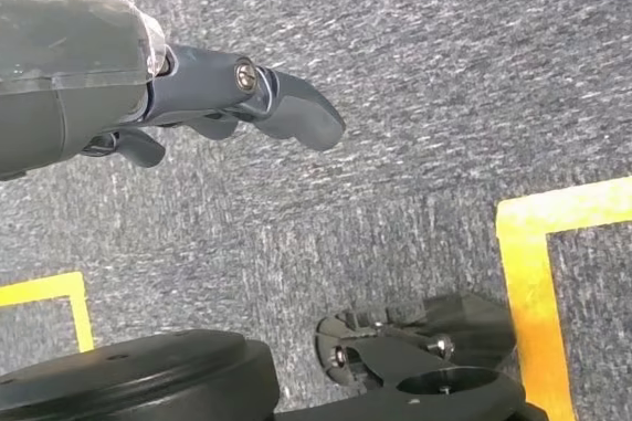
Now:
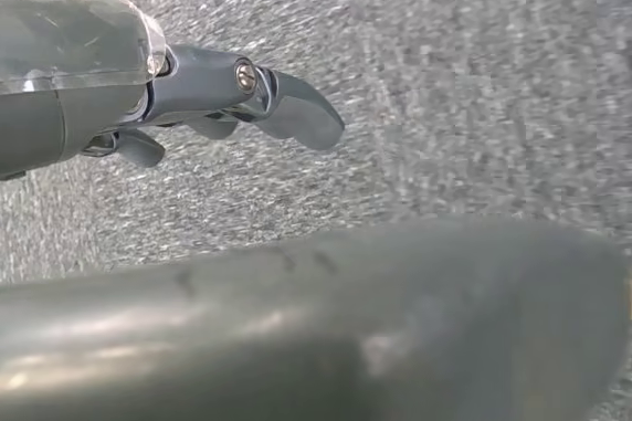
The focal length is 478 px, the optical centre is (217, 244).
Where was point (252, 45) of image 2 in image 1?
out of view
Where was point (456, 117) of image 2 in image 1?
out of view
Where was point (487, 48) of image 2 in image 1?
out of view
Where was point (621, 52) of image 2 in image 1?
out of view
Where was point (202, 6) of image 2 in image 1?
out of view
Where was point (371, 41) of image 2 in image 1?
out of view
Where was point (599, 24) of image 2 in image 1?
out of view
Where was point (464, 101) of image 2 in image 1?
out of view
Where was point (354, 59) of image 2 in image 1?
out of view
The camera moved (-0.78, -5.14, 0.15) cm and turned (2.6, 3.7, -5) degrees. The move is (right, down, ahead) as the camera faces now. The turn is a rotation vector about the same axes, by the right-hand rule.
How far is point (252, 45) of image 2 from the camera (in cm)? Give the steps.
Match in image 1: out of view, so can't triangulate
Depth by eye ≈ 34.0 cm
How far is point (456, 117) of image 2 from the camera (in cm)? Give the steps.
Match in image 1: out of view, so can't triangulate
Depth by eye ≈ 27.4 cm
